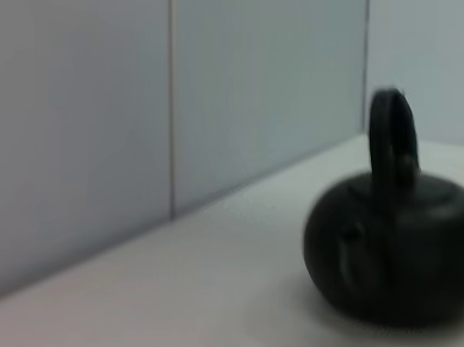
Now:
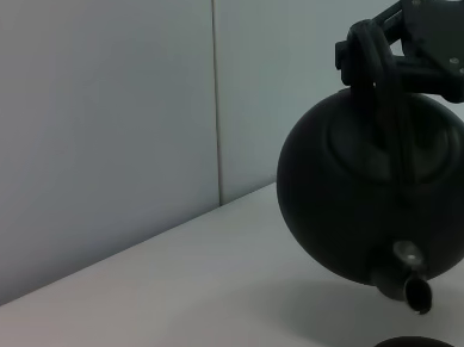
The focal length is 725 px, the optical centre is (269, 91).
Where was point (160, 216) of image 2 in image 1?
[111, 228]
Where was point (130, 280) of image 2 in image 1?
[82, 296]
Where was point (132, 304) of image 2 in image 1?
[85, 321]
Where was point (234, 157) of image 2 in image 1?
[187, 168]
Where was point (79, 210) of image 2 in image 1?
[29, 224]
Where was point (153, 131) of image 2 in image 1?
[106, 143]
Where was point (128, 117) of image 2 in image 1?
[81, 129]
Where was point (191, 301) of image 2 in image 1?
[145, 317]
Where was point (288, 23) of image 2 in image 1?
[242, 34]
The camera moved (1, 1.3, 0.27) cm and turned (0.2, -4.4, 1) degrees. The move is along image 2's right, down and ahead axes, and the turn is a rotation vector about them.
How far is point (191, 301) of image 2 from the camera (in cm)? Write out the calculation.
In image 1: (145, 317)
Lens distortion: small
Corrected for the turn = (145, 317) rotated by (-0.2, 4.4, -1) degrees = (205, 319)
Disparity in y = 319 - 301 = 18 px
Pixels from centre = 319 - 91 = 228 px
Depth = (focal length · move down - pixels from centre · move ahead) / disparity = (725 · 1.3 - 228 · 0.27) / 18 = (942.5 - 61.56) / 18 = 880.94 / 18 = 48.9 cm
